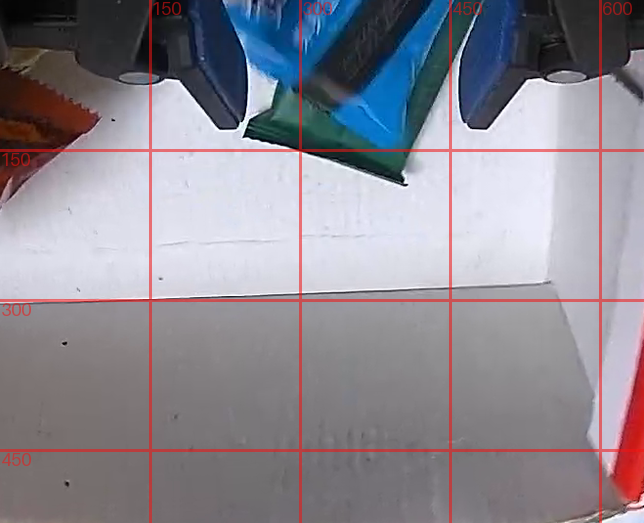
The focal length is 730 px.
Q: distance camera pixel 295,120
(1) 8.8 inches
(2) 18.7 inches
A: (1)
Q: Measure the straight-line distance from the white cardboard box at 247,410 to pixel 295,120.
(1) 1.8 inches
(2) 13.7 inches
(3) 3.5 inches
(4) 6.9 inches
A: (3)
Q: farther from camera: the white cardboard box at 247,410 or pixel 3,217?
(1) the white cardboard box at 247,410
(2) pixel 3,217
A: (2)
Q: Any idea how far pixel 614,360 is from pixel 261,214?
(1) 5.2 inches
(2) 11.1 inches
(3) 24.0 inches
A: (1)
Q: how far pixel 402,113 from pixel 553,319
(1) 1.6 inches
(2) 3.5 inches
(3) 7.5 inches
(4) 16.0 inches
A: (2)
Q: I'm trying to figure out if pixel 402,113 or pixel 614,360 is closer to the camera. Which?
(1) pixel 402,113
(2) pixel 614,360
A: (2)
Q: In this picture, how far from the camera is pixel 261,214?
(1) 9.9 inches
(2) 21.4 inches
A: (1)
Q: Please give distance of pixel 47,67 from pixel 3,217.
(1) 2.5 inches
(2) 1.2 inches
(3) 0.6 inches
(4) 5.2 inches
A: (1)
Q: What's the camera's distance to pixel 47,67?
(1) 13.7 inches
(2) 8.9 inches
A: (2)
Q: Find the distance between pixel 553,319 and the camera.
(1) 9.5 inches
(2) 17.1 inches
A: (1)
